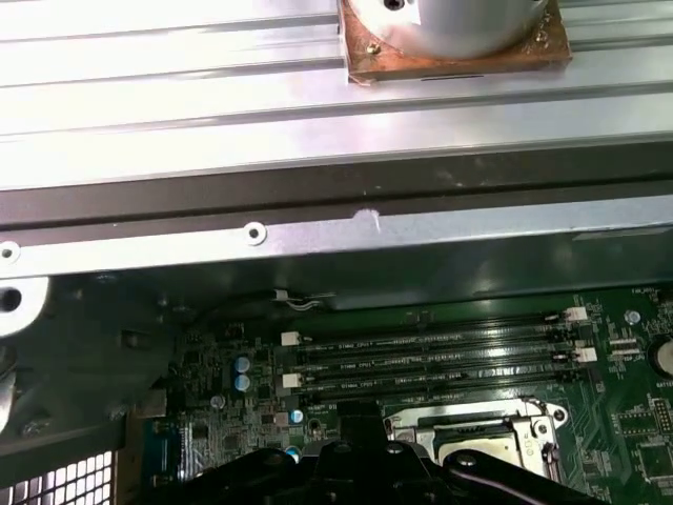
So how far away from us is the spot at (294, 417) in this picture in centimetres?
20.7

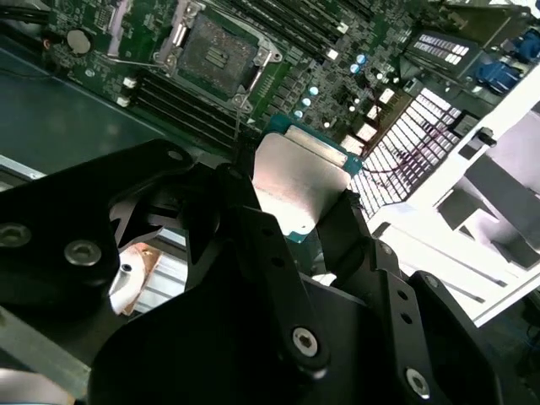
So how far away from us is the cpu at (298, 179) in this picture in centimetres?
14.3

